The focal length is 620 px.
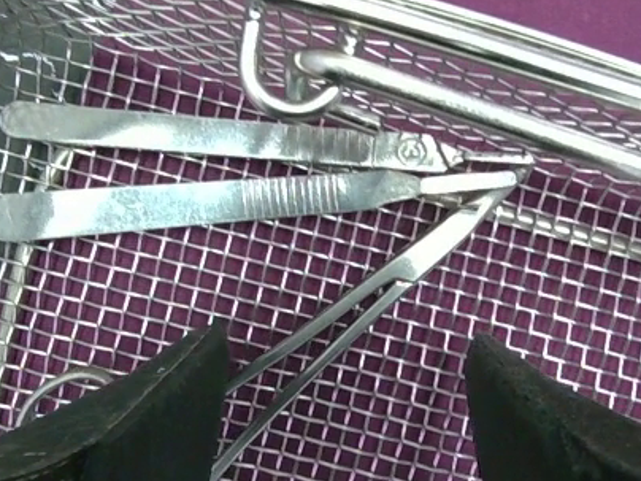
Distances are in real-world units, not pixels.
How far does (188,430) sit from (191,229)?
5.8 centimetres

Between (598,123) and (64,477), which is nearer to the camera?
(64,477)

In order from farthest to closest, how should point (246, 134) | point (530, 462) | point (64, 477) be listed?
point (246, 134) → point (530, 462) → point (64, 477)

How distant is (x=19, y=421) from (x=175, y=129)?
81 mm

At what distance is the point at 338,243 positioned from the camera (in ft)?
0.51

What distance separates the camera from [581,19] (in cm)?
15.9

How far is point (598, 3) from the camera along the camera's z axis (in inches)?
6.24

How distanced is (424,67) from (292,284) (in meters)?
0.07

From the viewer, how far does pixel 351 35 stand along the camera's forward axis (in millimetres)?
94

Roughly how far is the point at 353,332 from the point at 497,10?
0.09 m

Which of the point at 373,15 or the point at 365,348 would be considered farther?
the point at 365,348

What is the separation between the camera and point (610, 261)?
0.16m

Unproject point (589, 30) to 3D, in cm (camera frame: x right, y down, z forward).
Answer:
(6.9, -5.4, 15.9)

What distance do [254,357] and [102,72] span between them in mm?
78

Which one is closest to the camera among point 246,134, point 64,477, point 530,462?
point 64,477

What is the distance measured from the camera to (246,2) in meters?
0.09

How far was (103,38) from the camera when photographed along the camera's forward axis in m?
0.14

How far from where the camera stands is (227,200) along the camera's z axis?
0.15 metres

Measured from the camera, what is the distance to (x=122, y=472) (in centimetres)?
8.1

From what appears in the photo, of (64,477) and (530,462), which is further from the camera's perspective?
(530,462)

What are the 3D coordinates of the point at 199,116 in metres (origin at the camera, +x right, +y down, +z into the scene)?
(-0.029, -0.030, 0.155)

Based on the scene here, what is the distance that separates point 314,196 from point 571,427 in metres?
0.09

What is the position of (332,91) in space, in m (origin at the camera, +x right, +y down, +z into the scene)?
(0.002, -0.023, 0.097)
